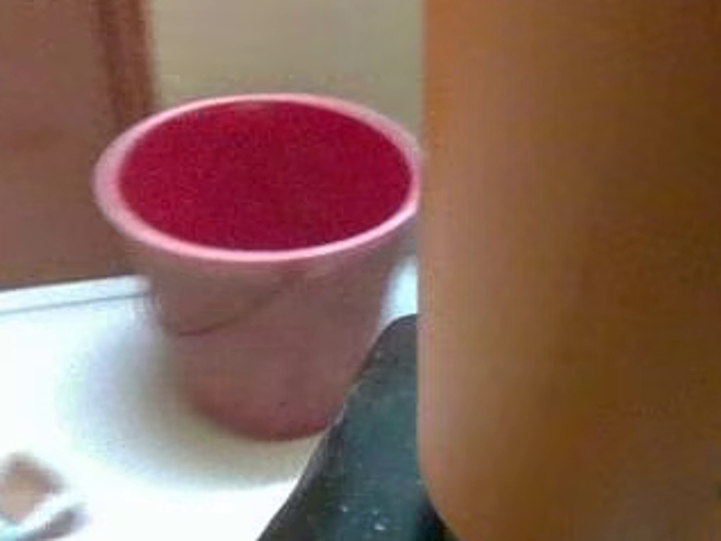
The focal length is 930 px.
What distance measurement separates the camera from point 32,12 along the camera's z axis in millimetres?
950

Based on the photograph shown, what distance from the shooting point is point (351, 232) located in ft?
3.225

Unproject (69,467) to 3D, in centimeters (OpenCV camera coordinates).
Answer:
(-29.6, 20.3, 96.9)

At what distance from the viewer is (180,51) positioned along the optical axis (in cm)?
100.7

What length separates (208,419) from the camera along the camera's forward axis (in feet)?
3.336

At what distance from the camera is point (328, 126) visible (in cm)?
97.5

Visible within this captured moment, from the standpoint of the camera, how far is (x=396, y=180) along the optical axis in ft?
2.992

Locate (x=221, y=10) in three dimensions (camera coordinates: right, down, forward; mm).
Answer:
(-139, -266, 987)

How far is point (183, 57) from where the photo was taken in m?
1.013

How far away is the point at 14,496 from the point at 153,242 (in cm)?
31.9

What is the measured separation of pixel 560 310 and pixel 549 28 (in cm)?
1.9

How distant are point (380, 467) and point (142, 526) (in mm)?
911

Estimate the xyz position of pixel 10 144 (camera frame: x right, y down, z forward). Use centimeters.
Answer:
(-36.7, -13.2, 102.9)

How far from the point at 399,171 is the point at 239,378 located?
25.7 centimetres

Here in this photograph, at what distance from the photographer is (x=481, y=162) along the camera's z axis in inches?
2.28

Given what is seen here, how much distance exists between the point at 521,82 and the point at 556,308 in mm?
16

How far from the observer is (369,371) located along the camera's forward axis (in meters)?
0.081
